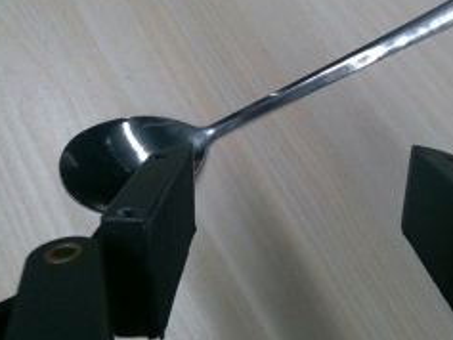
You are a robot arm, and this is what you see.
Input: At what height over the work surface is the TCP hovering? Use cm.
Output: 4.6 cm
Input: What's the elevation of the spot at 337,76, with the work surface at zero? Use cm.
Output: 0.0 cm
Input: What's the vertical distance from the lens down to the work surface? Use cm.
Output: 15.6 cm
